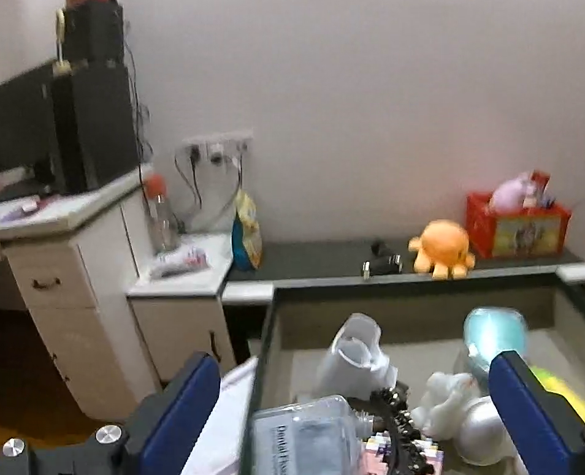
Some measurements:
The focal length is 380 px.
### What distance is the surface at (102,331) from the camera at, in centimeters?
91.0 centimeters

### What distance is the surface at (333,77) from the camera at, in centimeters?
111.2 centimeters

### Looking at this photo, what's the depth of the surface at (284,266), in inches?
45.8 inches

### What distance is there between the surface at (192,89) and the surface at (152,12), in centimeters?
33.1 centimeters

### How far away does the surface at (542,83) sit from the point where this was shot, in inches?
40.3 inches

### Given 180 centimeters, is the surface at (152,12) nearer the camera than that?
Yes

